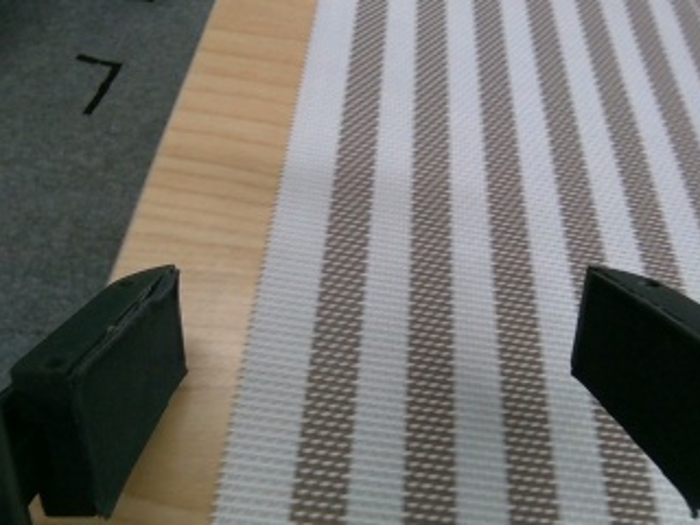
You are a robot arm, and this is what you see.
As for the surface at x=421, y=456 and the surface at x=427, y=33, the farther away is the surface at x=427, y=33.
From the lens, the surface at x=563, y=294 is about 12.7 cm away.
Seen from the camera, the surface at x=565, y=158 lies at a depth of 15.1 cm.
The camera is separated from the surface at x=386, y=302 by 11.7 cm.
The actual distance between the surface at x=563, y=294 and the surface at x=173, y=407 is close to 10.0 cm.
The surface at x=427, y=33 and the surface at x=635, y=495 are 15.3 cm apart.
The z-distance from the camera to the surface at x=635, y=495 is 10.4 cm.
